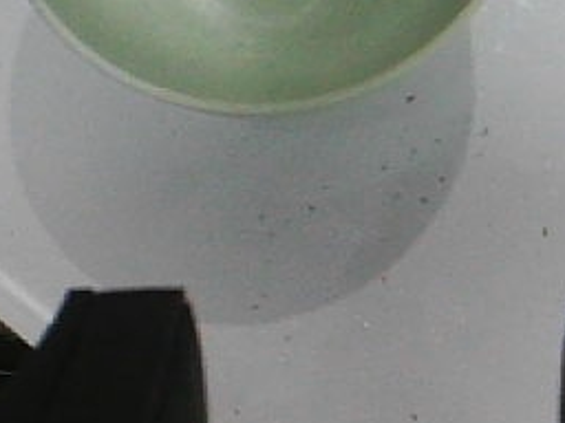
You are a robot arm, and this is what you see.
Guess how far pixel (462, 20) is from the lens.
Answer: 25.5 centimeters.
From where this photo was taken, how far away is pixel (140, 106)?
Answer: 32.8 centimeters.
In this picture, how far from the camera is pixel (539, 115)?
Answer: 31.8 centimeters.
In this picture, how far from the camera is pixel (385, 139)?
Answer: 32.1 centimeters.
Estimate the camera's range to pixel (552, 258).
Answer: 31.1 centimeters.
